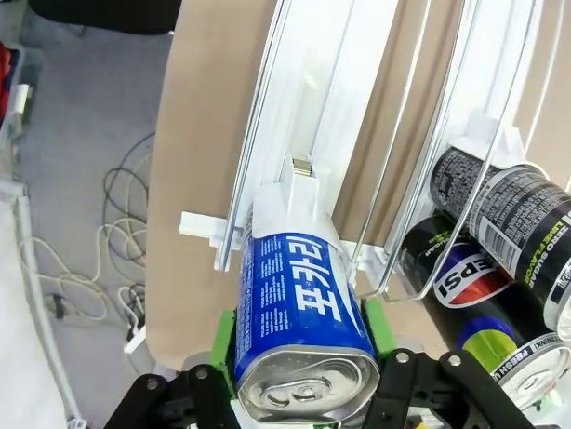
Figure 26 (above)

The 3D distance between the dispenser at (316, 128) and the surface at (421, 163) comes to 8 centimeters.
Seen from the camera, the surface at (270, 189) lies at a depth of 20 centimeters.
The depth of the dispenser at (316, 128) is 20 centimeters.
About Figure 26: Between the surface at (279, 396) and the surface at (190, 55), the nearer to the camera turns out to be the surface at (279, 396).
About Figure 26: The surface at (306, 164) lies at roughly 19 centimeters from the camera.
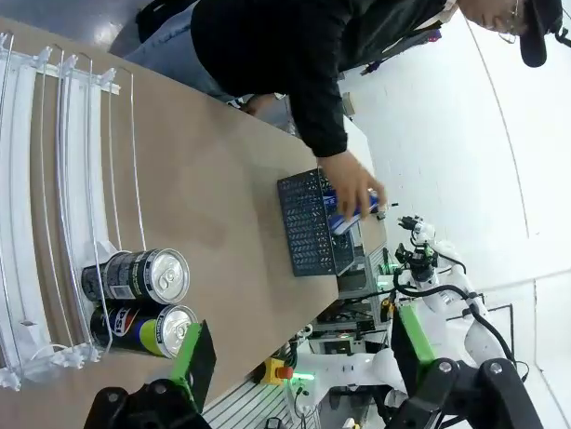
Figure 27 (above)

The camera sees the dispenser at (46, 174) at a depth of 34 centimeters.
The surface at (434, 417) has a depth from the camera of 7 centimeters.
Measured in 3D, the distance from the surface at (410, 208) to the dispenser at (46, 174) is 418 centimeters.
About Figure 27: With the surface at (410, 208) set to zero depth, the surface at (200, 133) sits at -342 centimeters.
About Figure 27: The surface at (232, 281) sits 66 centimeters from the camera.
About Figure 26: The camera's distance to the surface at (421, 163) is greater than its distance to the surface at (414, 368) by 13 centimeters.
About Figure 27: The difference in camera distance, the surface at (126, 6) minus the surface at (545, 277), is -157 centimeters.
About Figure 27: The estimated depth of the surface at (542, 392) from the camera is 259 centimeters.
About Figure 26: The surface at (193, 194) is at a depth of 22 centimeters.
